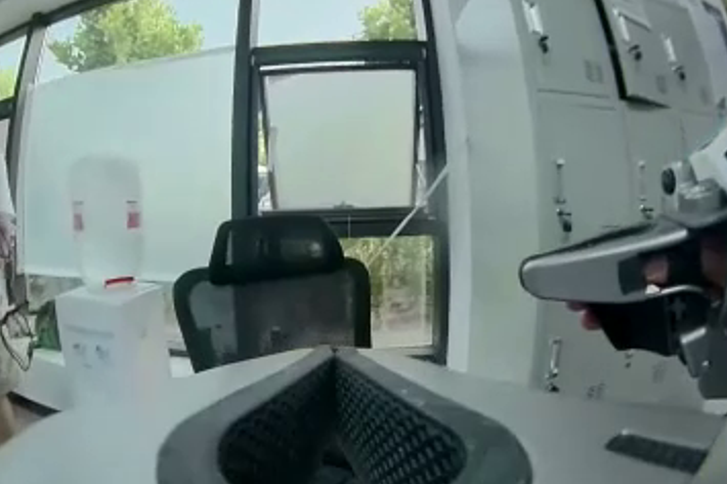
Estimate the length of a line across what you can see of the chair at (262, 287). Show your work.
Physical size: about 50.9 cm
Opposite edges: (176, 300), (368, 272)
Size in the image = sqrt((368 - 176)^2 + (300 - 272)^2) = 194 px
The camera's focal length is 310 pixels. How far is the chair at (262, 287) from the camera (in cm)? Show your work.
Distance = focal length * physical size / size in the image = 310 * 50.9 / 194 = 81.3 cm
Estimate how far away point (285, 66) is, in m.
1.44
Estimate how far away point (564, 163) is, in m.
0.63
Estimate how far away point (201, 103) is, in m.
1.47
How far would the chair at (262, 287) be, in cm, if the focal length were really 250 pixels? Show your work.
Distance = focal length * physical size / size in the image = 250 * 50.9 / 194 = 65.6 cm
